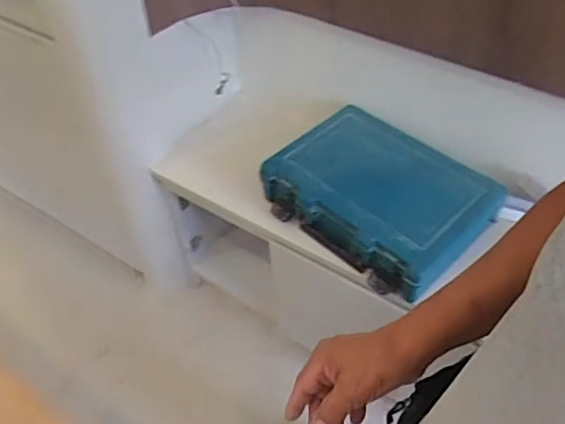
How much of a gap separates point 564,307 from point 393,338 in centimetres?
23.7

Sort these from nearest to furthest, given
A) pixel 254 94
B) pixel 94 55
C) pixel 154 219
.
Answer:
pixel 94 55 < pixel 254 94 < pixel 154 219

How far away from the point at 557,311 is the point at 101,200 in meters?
1.383

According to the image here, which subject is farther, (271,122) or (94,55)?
(271,122)

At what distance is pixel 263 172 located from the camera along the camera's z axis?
47.93 inches

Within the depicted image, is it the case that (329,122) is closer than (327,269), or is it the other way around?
(327,269)

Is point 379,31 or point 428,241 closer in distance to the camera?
point 428,241

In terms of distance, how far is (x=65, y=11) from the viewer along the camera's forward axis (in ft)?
3.817

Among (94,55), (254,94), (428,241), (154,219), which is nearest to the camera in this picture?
(428,241)

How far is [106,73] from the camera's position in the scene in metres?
1.242

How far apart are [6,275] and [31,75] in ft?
2.633

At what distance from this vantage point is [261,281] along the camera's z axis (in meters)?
1.628

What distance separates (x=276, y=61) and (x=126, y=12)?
34.4 cm

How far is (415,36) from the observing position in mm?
1142

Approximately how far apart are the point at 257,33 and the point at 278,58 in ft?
0.246

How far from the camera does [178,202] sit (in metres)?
1.470

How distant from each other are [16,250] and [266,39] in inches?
43.79

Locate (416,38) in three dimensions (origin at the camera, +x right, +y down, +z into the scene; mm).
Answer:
(264, -343, 1142)

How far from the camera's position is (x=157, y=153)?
4.680 feet

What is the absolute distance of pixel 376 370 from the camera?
511mm

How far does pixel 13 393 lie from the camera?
2.340ft

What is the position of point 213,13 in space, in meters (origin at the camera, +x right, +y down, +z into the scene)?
(-0.148, -0.426, 1.243)

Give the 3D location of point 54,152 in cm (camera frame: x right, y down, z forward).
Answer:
(-58.7, -15.3, 148.8)
